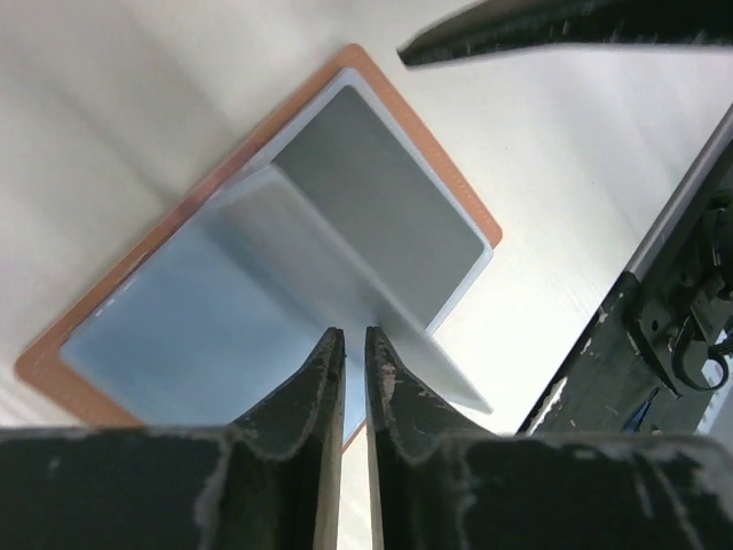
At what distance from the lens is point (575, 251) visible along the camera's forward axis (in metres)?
0.257

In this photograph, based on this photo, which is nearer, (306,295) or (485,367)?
(306,295)

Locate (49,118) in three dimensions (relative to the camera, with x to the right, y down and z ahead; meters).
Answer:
(-0.093, -0.046, 0.143)

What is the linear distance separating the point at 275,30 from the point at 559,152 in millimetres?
152

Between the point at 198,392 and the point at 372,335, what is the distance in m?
0.063

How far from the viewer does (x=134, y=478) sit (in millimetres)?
31

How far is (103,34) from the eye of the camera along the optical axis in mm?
150

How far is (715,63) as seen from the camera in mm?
326

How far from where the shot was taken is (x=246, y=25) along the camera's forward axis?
6.76 inches

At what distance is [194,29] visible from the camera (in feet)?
0.534

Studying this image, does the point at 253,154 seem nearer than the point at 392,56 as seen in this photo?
Yes

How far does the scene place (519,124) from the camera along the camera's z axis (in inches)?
9.32

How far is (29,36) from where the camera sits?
140 millimetres

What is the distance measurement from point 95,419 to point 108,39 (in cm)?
11.6

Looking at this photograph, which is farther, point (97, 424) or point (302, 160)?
point (302, 160)

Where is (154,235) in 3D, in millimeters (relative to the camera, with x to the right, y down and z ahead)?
(-67, -12, 155)

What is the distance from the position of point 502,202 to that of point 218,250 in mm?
135

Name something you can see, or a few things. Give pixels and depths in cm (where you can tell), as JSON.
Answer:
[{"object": "card holder", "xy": [154, 338], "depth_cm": 15.0}, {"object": "clear leaf", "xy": [348, 275]}]
